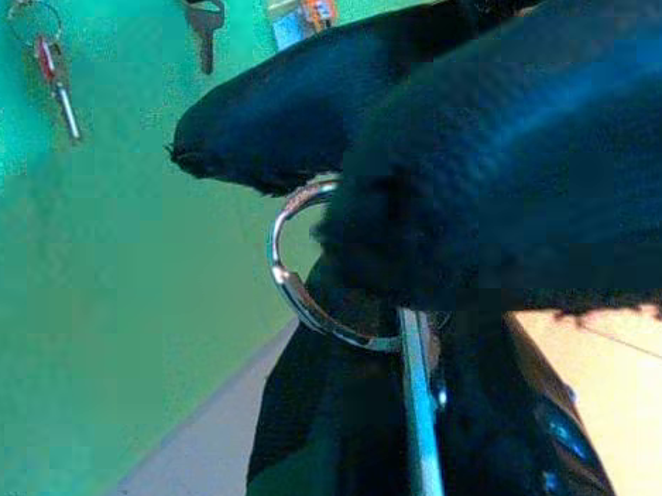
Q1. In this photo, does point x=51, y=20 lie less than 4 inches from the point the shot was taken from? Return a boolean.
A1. False

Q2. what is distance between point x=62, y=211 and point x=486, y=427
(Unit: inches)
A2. 10.8 inches.

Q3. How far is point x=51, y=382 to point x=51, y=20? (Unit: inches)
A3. 7.4 inches.

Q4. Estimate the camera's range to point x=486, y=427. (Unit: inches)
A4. 2.5 inches.

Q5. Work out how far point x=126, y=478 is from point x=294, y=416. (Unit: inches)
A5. 15.0 inches.

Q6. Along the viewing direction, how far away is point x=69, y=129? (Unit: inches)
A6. 10.7 inches.

